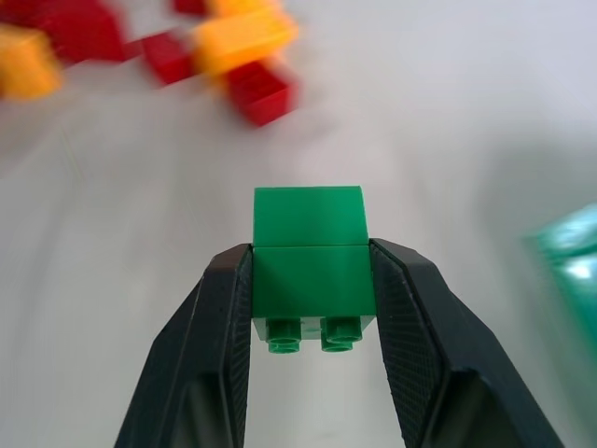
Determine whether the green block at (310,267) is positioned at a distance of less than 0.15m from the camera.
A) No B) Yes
B
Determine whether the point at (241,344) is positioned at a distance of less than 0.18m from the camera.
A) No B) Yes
B
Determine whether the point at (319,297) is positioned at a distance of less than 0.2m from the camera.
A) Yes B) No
A
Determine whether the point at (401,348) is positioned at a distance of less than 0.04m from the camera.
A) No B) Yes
A
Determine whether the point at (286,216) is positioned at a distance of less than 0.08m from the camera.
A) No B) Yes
A
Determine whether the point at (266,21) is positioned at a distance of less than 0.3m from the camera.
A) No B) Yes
B
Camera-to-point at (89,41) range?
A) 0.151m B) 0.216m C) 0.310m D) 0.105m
B
